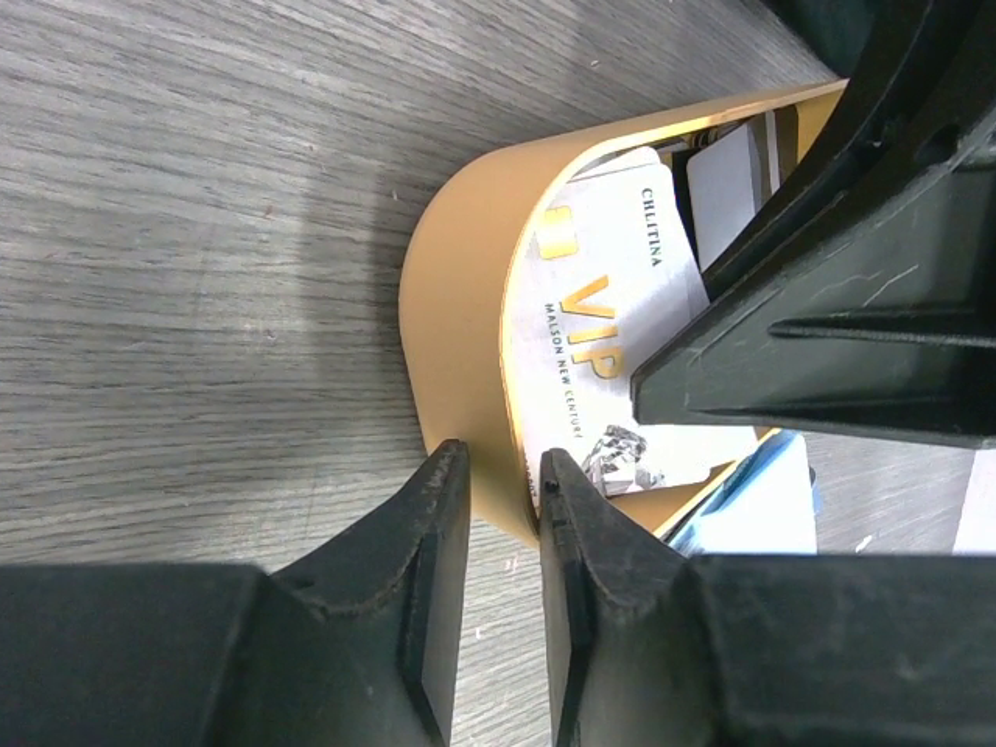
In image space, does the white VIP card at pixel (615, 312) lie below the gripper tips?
No
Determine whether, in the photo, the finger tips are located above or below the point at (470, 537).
Above
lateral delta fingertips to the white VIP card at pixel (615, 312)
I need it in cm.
2.8 cm right
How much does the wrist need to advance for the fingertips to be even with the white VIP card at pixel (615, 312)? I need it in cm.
Around 3.6 cm
